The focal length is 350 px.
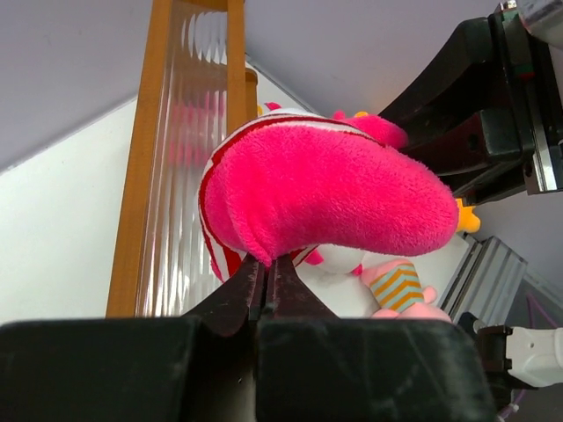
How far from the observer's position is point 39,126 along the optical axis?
1.807ft

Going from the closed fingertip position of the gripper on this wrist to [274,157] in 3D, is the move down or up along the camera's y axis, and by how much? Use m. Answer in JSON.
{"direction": "up", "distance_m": 0.037}

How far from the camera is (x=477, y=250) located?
732 mm

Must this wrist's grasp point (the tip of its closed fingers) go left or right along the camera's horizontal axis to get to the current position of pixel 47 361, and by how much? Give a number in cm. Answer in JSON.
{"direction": "left", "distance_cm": 1.6}

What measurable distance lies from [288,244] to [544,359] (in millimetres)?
461

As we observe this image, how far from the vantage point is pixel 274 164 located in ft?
0.399

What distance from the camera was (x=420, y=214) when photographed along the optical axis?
4.22 inches

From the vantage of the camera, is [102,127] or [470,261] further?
[470,261]

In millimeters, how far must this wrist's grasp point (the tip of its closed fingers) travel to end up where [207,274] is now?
144

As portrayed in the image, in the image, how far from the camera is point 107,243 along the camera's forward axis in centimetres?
53.9

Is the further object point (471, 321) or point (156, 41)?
point (471, 321)

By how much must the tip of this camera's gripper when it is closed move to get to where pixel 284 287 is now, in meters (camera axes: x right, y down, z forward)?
(0.006, 0.004, -0.054)

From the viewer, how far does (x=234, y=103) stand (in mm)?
350

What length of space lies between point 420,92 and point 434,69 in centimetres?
1.2

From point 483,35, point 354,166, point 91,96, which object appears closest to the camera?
point 354,166

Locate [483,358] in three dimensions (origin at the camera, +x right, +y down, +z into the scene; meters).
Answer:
(0.287, 0.205, 0.490)

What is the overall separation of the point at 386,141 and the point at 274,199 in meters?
0.091

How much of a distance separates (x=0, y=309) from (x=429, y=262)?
27.86 inches

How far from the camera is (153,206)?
28.7 cm

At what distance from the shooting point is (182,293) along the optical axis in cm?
26.9

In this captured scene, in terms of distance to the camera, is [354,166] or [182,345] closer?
[182,345]

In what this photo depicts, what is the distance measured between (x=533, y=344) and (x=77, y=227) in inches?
26.30

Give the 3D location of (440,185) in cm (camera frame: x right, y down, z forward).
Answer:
(5.1, -1.0, 11.2)

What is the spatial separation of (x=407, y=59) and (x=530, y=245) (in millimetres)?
454

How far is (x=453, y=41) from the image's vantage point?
0.143 meters

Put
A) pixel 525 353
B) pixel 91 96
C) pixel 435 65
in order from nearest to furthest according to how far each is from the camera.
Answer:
pixel 435 65 < pixel 525 353 < pixel 91 96

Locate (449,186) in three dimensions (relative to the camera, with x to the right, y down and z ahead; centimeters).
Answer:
(8.9, -1.6, 18.5)
